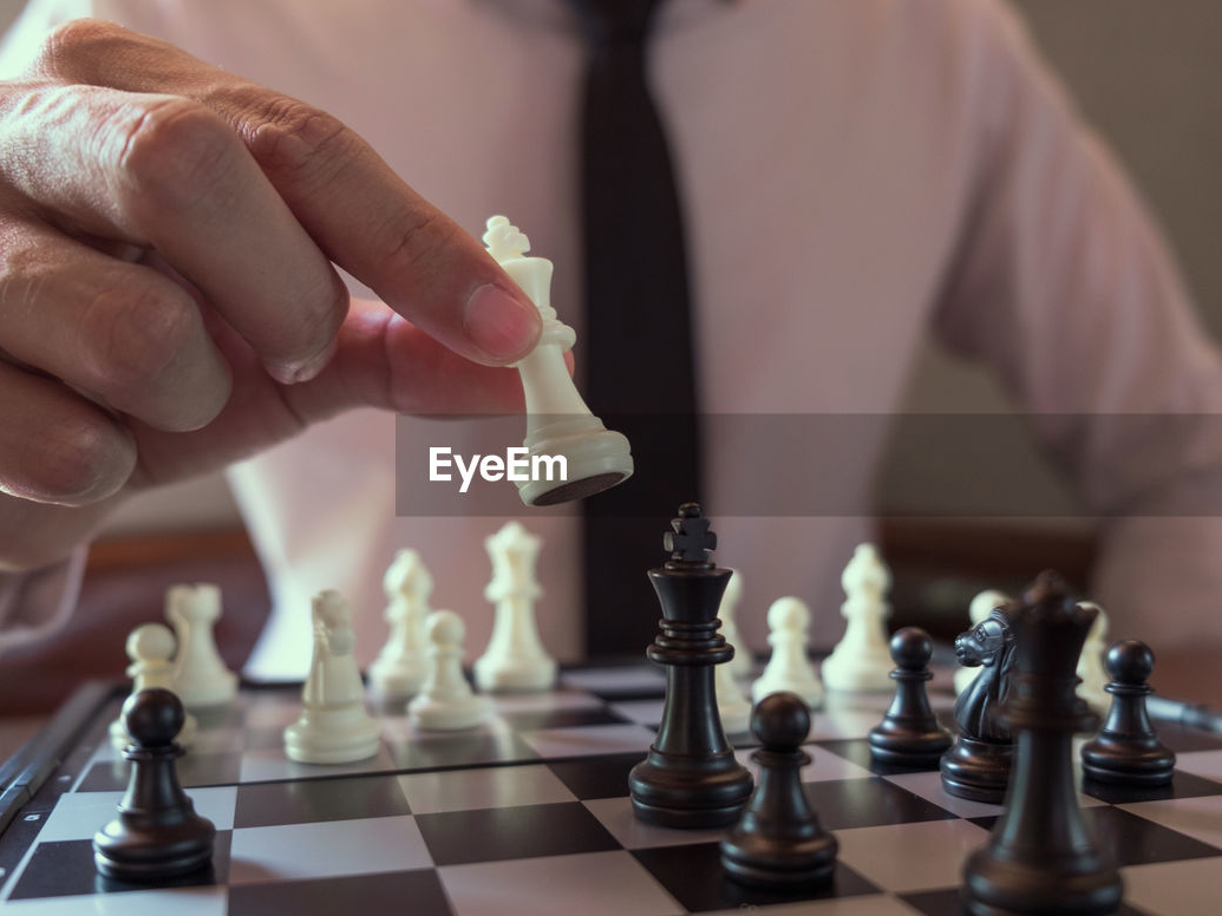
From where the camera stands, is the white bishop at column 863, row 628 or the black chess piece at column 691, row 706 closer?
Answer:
The black chess piece, by the look of it.
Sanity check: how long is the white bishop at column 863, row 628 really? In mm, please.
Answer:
36 mm, roughly.
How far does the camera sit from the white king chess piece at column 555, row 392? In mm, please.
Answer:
284 mm from the camera.
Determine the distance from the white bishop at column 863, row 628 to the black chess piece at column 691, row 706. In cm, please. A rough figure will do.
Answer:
About 12 cm apart.
